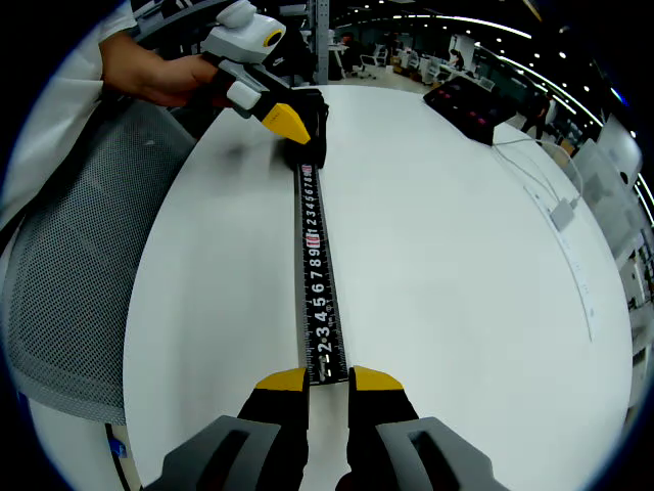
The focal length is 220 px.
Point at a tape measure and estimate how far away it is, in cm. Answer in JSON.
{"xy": [323, 337], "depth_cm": 12.2}
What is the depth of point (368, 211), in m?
0.195
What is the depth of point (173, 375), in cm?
11.7
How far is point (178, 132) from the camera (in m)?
0.270
